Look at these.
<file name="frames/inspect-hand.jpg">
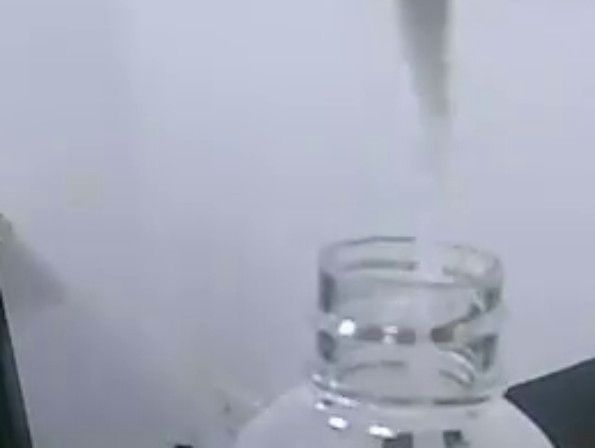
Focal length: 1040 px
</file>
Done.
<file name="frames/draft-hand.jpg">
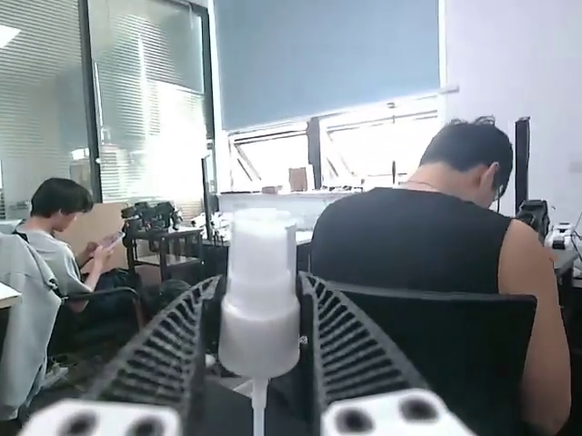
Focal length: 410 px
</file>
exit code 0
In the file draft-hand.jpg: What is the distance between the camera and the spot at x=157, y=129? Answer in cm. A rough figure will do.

290

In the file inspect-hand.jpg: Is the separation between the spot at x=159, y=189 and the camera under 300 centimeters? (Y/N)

Y

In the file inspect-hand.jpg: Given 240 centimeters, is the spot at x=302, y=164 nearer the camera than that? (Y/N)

Y

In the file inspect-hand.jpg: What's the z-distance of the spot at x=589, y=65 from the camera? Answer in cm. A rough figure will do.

82

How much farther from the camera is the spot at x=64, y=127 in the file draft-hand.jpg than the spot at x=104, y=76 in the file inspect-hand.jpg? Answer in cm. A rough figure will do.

111

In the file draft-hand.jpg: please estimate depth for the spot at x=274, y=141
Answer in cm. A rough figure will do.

285

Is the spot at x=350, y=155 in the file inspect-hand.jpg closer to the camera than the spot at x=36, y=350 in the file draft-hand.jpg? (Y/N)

Y

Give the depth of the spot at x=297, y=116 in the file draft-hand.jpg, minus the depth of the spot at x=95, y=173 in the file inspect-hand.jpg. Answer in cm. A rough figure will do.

118

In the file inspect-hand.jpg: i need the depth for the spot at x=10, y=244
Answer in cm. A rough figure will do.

158

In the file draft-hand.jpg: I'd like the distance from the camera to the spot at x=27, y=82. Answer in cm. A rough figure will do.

241

